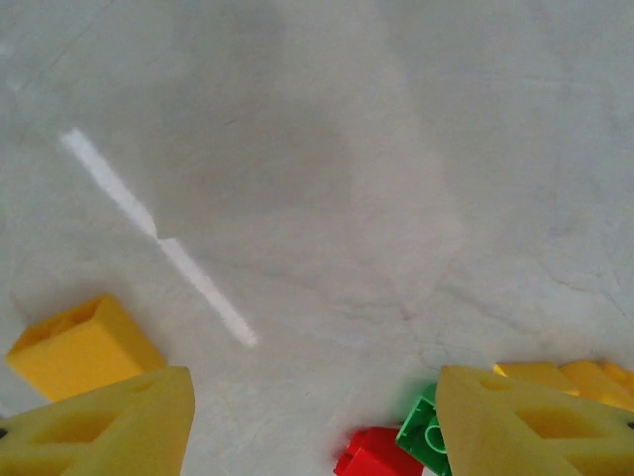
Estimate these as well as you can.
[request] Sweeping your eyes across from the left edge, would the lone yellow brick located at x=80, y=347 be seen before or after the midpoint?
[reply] before
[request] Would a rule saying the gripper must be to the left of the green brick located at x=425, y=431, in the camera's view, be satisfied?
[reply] yes
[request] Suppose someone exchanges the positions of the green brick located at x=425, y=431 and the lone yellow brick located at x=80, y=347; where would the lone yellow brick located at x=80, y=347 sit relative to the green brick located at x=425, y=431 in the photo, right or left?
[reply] right
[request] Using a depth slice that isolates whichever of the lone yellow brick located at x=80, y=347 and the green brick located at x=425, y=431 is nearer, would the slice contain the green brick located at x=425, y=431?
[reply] no
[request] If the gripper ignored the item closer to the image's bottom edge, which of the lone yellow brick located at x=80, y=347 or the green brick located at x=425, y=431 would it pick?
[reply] the lone yellow brick
